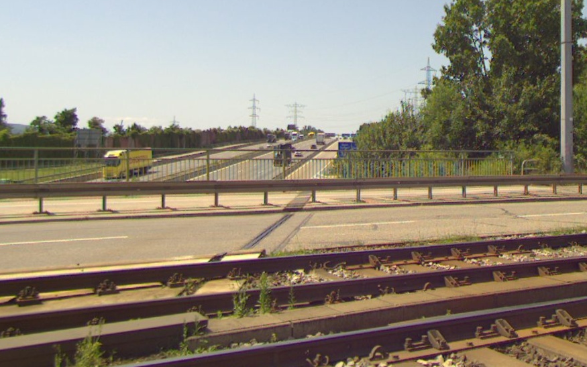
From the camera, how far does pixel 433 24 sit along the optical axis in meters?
33.0

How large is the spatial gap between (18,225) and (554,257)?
10538mm

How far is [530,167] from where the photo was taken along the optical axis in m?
26.0

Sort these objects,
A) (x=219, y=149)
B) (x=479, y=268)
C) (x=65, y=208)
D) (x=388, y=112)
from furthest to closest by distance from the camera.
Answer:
1. (x=388, y=112)
2. (x=219, y=149)
3. (x=65, y=208)
4. (x=479, y=268)

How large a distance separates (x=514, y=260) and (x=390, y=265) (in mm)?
1735

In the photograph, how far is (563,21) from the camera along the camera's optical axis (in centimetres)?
2709

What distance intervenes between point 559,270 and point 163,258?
523 centimetres

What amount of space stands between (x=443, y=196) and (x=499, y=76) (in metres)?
10.9

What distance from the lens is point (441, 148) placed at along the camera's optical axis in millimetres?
29841

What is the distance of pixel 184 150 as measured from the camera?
19.8m

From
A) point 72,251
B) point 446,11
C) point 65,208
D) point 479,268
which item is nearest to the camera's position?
point 479,268

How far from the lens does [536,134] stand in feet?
93.1

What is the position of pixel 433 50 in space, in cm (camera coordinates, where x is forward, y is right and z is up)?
(3382, 735, 670)

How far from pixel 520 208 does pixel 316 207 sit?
5.43 m

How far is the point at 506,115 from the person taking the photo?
28.6 m

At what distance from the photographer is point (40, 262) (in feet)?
29.7

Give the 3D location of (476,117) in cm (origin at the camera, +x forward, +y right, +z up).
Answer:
(3018, 859, 295)

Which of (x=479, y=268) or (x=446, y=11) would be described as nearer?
(x=479, y=268)

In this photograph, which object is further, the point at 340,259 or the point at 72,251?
the point at 72,251

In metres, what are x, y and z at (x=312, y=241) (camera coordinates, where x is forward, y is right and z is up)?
(10.82, 0.33, -0.90)

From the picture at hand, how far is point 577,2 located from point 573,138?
6.82m

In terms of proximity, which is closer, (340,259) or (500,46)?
(340,259)

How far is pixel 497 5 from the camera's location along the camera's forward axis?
31120 millimetres
